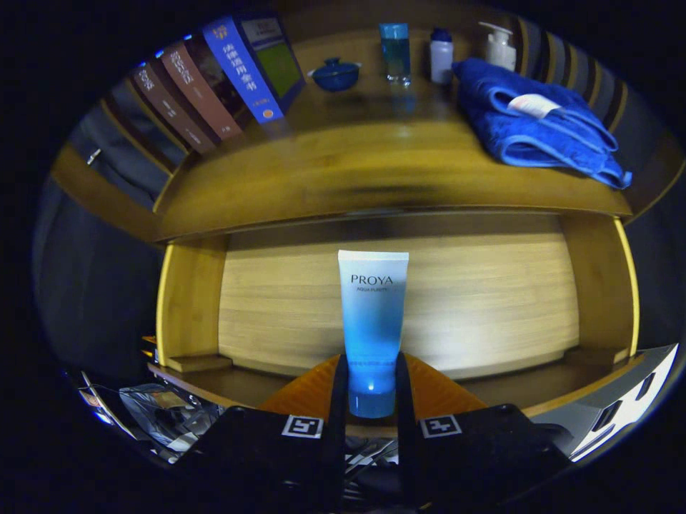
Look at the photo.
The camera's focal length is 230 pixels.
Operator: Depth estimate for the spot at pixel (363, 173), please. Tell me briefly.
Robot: The spot at pixel (363, 173) appears at a camera distance of 7 in.
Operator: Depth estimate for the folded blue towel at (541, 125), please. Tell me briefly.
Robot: The folded blue towel at (541, 125) appears at a camera distance of 4 in.
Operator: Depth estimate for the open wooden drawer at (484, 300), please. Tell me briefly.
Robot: The open wooden drawer at (484, 300) appears at a camera distance of 9 in.
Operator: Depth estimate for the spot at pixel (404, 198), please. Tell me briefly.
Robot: The spot at pixel (404, 198) appears at a camera distance of 6 in.
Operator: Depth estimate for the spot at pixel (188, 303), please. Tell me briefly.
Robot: The spot at pixel (188, 303) appears at a camera distance of 9 in.
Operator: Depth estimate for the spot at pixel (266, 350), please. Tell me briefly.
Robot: The spot at pixel (266, 350) appears at a camera distance of 10 in.
